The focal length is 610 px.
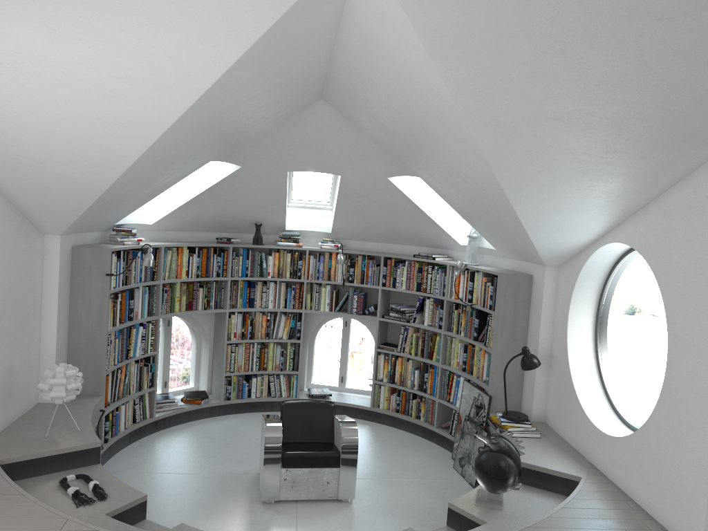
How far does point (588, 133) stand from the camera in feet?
11.3

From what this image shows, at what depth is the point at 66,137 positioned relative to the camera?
3.66m

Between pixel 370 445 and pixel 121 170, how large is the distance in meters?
4.16

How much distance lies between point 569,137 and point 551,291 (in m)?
2.52

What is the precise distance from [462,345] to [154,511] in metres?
3.48

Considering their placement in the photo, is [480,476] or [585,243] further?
[585,243]

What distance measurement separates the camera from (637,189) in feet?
13.5

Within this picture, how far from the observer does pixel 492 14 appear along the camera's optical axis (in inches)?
101

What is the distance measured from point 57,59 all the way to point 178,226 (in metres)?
4.10

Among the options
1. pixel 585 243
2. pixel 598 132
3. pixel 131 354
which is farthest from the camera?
pixel 131 354

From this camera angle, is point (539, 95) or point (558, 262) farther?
point (558, 262)

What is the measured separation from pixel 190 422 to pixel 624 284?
86.6 feet

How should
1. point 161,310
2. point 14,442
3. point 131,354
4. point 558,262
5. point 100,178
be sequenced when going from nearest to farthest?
point 100,178 < point 14,442 < point 558,262 < point 131,354 < point 161,310

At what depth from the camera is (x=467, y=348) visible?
6.61m

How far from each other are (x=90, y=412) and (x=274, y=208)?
302 centimetres

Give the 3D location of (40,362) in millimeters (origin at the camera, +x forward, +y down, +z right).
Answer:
(5329, 1005, -2727)

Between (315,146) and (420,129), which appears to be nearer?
(420,129)

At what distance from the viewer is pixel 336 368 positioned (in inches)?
1248

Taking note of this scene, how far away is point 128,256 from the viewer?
6.03m

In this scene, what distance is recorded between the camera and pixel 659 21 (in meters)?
2.58

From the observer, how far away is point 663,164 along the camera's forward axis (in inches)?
148

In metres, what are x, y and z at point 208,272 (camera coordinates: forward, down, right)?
(7.07, 0.29, -1.68)

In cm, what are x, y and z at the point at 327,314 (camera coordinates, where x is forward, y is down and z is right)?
(756, 83, -33)
